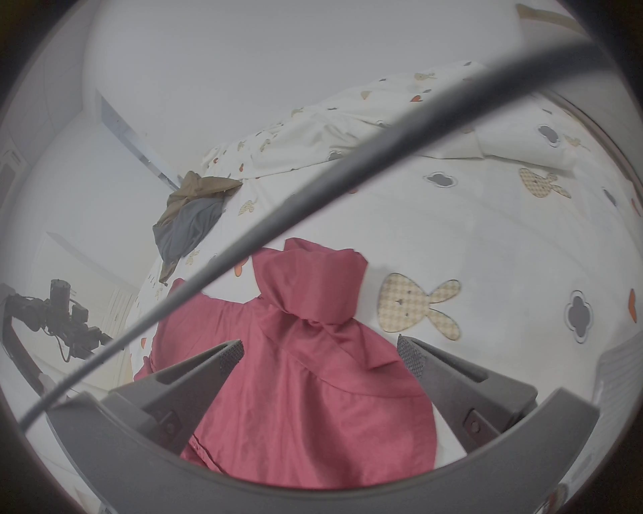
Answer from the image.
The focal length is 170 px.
Q1. Which is nearer to the camera, would you say: the spot at 280,133 or the spot at 400,236?
A1. the spot at 400,236

Q2. What depth does the camera see the spot at 342,281 at in millimeters?
A2. 141 mm

Q3. Depth to the spot at 372,268, please. In millimeters, please.
A3. 189 mm

Q4. Which is closest to the camera between the spot at 337,403 and the spot at 380,289?
A4. the spot at 337,403

Q5. From the viewpoint of this shot, is the spot at 381,341 under 90 mm away? (Y/N)
A5. N

